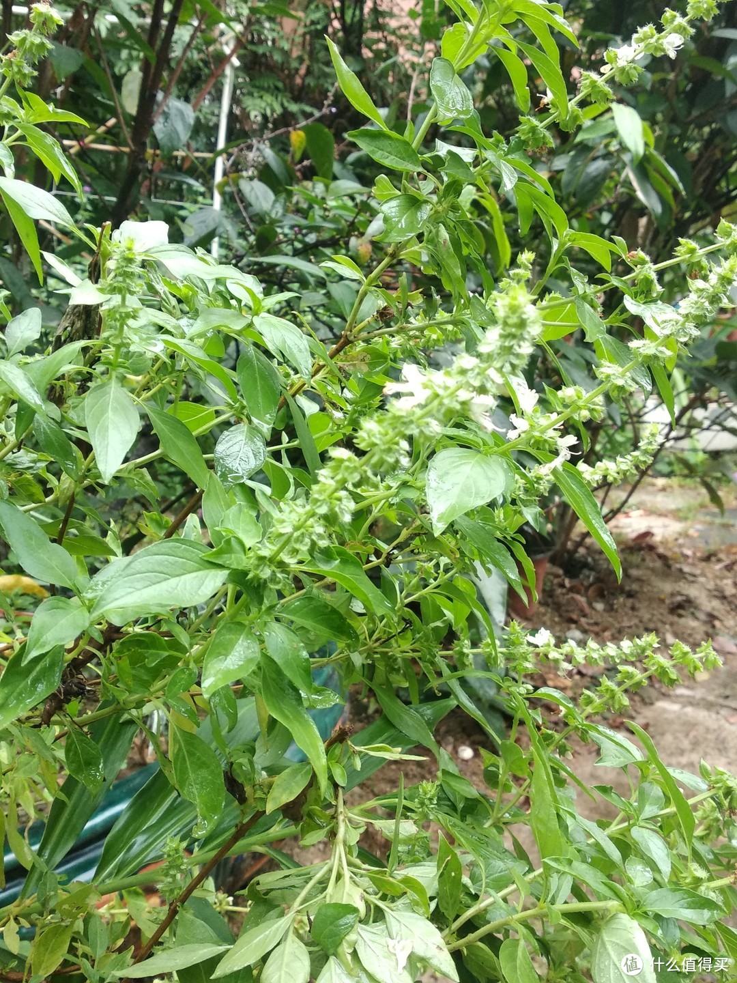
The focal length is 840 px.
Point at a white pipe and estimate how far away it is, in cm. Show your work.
Position in the image: (222, 140)
Endpoints: (212, 256), (232, 41)
Size in the image = √((232 - 212)² + (256 - 41)²) = 216 px
Physical size ≈ 27.8 cm
Distance = focal length · physical size / size in the image = 840 · 27.8 / 216 = 108.1 cm
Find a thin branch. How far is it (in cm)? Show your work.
Position in the image: (196, 885)
Endpoints: (123, 981), (256, 812)
Size in the image = √((256 - 123)² + (981 - 812)²) = 215 px
Physical size ≈ 11.6 cm
Distance = focal length · physical size / size in the image = 840 · 11.6 / 215 = 45.3 cm
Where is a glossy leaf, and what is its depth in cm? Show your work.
Position in the image: (153, 581)
Endpoints: (89, 596), (224, 571)
Size in the image = √((224 - 89)² + (596 - 571)²) = 137 px
Physical size ≈ 5.5 cm
Distance = focal length · physical size / size in the image = 840 · 5.5 / 137 = 33.7 cm
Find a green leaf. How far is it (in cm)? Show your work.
Position in the image: (544, 796)
Endpoints: (520, 702), (551, 855)
Size in the image = √((551 - 520)² + (855 - 702)²) = 156 px
Physical size ≈ 7.9 cm
Distance = focal length · physical size / size in the image = 840 · 7.9 / 156 = 42.5 cm
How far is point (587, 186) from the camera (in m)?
1.138
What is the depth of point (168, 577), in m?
0.332
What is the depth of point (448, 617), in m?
0.511
